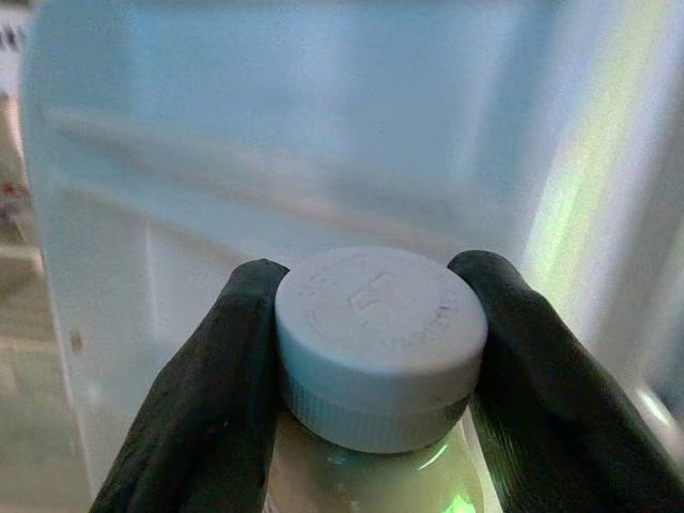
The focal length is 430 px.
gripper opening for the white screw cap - 32 mm
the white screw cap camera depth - 69 mm
